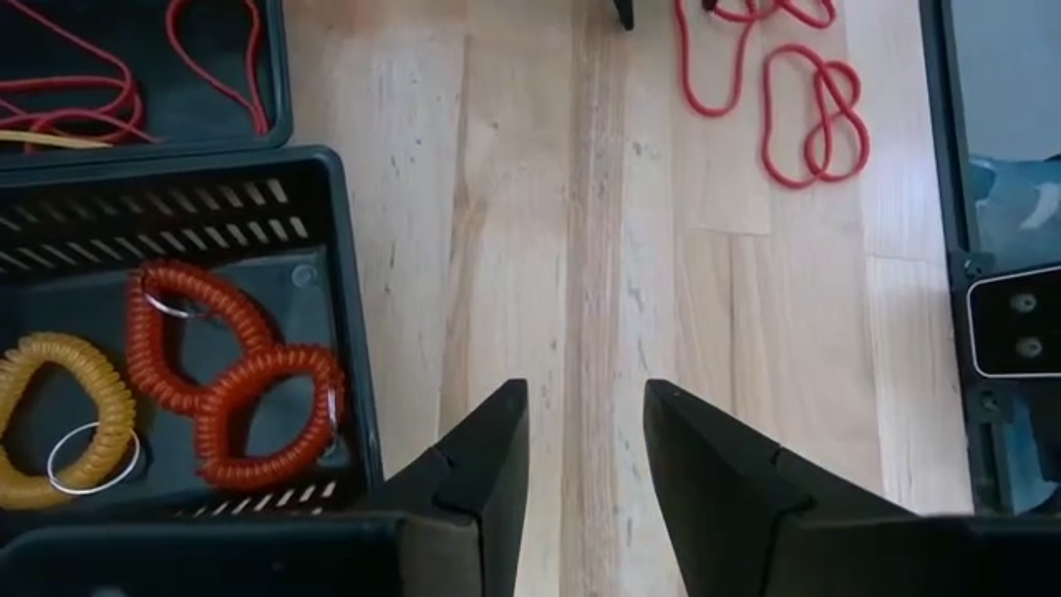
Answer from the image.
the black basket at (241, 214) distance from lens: 17.6 centimetres.
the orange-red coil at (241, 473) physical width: 4.5 centimetres.
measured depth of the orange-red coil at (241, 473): 17.7 centimetres.
